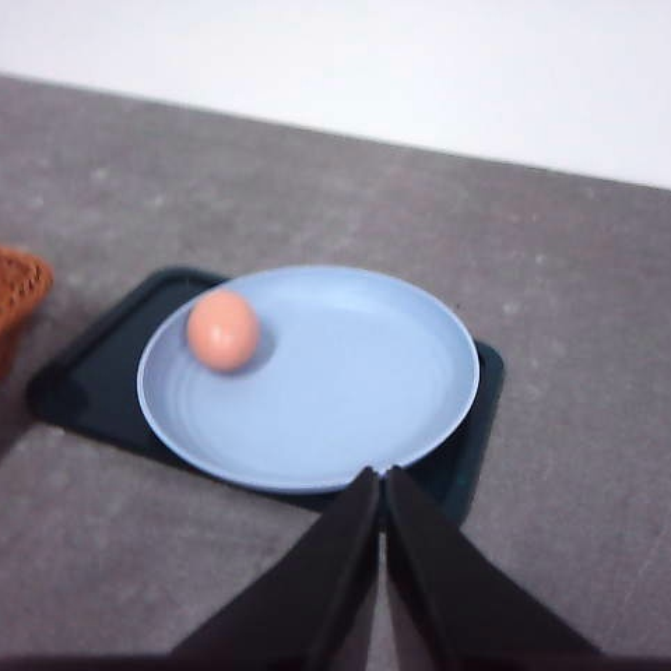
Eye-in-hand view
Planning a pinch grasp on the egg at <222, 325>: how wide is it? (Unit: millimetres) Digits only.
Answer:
43
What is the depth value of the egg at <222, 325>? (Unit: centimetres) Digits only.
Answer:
37.8
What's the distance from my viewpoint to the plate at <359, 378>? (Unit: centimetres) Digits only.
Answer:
40.0
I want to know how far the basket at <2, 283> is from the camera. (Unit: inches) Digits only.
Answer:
15.3
